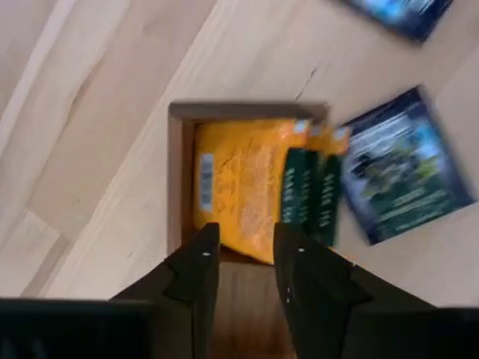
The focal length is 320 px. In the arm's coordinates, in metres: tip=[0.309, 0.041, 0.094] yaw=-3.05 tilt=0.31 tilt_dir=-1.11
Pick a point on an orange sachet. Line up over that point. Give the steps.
Orange sachet: at (239, 194)
Spot straight below the gripper: (242, 215)
Offset right in the picture ≈ -0.002 m
Offset up in the picture ≈ 0.009 m
Picture right, in the arm's axes = (cos(yaw), sin(yaw)) = (cos(-3.05), sin(-3.05)) = (-0.996, -0.091)
Picture up, in the arm's axes = (-sin(yaw), cos(yaw)) = (0.091, -0.996)
Move = offset right × picture right + offset up × picture up = -0.002 × (-0.996, -0.091) + 0.009 × (0.091, -0.996) = (0.003, -0.009) m
Target = tip + move = (0.309, 0.041) + (0.003, -0.009) = (0.312, 0.032) m
Distance to move = √(0.003² + (-0.009)²) = 0.009 m
Lined up before moving (within 0.02 m)? 0.009 < 0.02, so yes
